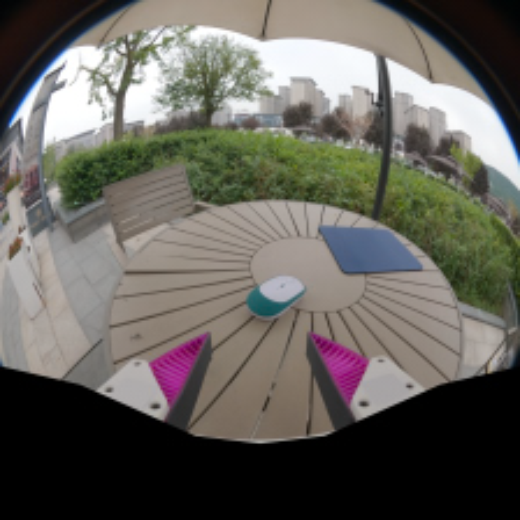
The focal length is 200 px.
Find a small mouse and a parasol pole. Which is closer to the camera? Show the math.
Small mouse: at (277, 295), depth ≈ 29.4 cm
Parasol pole: at (386, 121), depth ≈ 63.2 cm
Comparison: 29.4 < 63.2
Closer: small mouse
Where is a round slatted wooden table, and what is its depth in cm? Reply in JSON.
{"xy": [186, 291], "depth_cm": 33.0}
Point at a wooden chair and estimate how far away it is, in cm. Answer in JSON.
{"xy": [154, 203], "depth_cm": 88.5}
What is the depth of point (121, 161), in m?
2.328
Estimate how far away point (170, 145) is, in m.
2.987
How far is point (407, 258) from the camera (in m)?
0.426
